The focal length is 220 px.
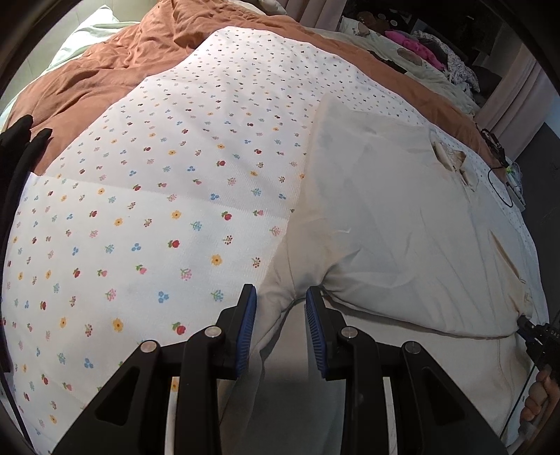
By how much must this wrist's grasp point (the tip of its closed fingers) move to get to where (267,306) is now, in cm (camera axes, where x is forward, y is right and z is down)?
(-1.6, -0.5, 0.4)

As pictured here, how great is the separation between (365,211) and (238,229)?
107mm

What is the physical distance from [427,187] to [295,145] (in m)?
0.188

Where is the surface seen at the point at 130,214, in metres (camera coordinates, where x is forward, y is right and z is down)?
(0.129, -0.106, -0.016)

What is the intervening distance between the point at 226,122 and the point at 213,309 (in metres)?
0.192

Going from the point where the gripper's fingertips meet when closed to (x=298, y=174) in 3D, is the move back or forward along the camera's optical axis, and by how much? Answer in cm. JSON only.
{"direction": "forward", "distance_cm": 6.0}

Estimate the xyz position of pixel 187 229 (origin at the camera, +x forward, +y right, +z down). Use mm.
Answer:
(134, -59, -4)

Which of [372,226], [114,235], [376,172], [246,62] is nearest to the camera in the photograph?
[114,235]

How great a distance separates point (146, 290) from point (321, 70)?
0.488 metres

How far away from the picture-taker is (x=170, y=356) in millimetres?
67

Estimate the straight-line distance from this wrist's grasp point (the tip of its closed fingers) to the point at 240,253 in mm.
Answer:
34

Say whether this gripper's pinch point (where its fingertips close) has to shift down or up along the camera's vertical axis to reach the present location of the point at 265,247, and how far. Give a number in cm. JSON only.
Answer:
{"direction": "up", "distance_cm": 2.8}

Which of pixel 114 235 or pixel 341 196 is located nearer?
pixel 114 235

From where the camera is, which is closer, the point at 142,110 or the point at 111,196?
the point at 111,196

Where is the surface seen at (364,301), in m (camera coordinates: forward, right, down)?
(0.129, 0.056, 0.042)

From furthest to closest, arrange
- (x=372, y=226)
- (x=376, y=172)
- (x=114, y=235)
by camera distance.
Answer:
1. (x=376, y=172)
2. (x=372, y=226)
3. (x=114, y=235)

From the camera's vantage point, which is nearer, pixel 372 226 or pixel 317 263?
pixel 317 263

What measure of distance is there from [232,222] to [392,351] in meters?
0.122

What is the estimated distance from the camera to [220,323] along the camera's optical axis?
0.276ft

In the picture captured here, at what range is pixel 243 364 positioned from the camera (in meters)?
0.072

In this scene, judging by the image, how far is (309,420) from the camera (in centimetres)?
8.9

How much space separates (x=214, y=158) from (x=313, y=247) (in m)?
0.115

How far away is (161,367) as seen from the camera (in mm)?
61

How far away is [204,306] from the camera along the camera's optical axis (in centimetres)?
11.2

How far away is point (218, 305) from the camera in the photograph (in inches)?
4.51

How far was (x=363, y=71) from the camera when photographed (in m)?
0.383

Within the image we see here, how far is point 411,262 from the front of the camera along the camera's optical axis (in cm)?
16.0
